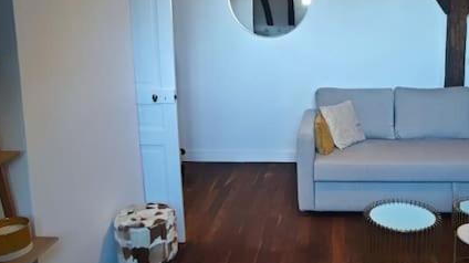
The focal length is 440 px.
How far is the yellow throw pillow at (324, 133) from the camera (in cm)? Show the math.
Edge pixels: (316, 112), (330, 154)
Physical span ≈ 33.6 cm
Apparent span = √((330 - 316)² + (154 - 112)²) = 44 px
Distance from the camera = focal length · physical span / apparent span = 440 · 33.6 / 44 = 336.0 cm
